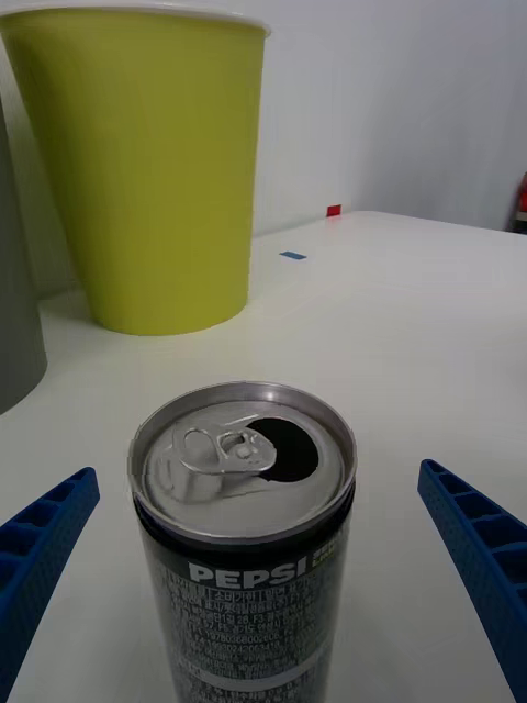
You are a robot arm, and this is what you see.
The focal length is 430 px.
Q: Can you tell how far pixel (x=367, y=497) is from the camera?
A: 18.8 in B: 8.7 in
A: B
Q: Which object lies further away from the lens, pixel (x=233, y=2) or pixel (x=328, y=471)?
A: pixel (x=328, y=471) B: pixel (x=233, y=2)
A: B
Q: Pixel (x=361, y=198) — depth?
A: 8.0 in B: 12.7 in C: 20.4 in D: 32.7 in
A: D
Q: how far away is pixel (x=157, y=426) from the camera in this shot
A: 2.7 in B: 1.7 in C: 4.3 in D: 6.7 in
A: C
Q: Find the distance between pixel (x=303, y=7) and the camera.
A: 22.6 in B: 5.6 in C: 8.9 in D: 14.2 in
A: A
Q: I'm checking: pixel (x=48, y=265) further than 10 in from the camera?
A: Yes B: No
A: A
